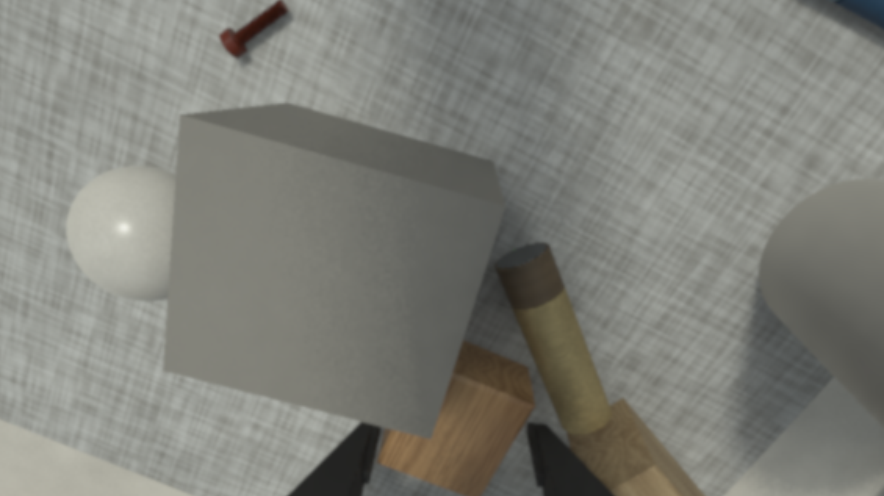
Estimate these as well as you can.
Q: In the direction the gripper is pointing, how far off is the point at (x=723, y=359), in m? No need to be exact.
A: 0.01 meters
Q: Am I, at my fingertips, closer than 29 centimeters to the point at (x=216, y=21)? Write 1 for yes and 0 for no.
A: 1
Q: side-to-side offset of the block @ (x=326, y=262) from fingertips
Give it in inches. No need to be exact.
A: left 1 inch
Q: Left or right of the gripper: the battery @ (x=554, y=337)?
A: right
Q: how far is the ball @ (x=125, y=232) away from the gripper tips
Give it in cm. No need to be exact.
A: 12 centimeters
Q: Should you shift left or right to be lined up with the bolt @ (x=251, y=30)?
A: left
